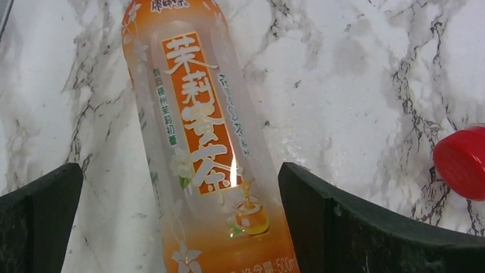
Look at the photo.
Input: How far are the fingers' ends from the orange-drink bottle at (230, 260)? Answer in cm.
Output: 4.4 cm
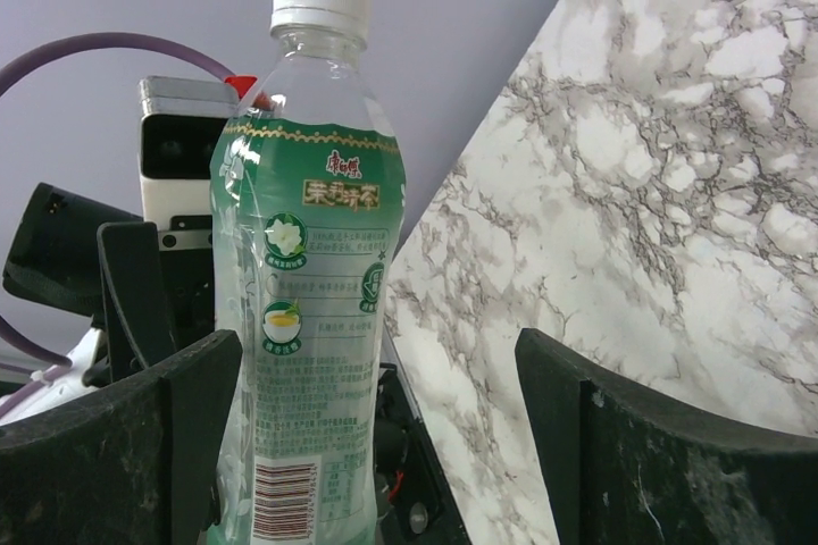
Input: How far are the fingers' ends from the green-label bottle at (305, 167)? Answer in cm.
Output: 5.3 cm
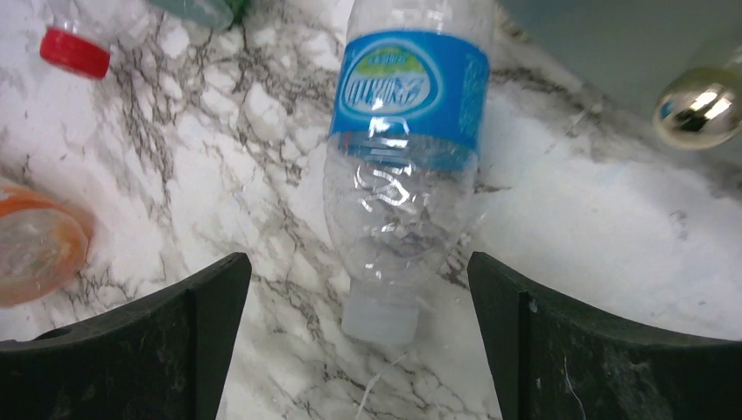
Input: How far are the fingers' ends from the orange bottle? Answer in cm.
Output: 20.0 cm
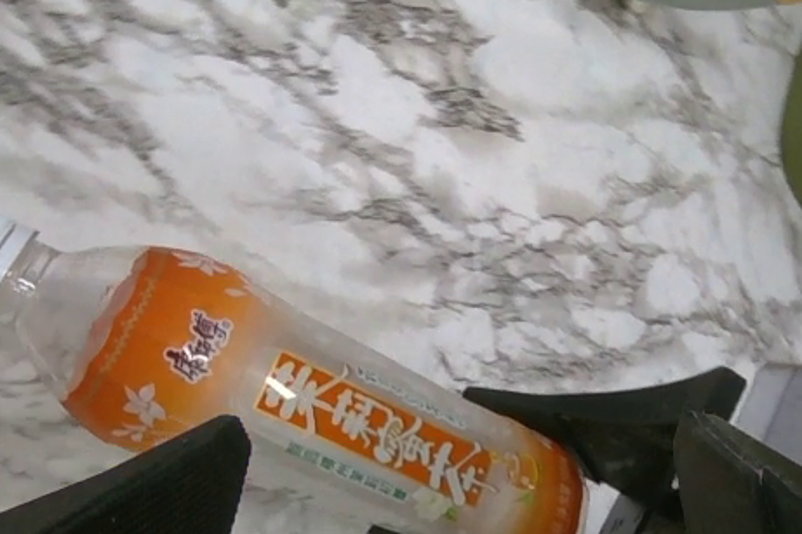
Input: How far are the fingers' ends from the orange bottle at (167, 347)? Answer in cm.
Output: 9.9 cm
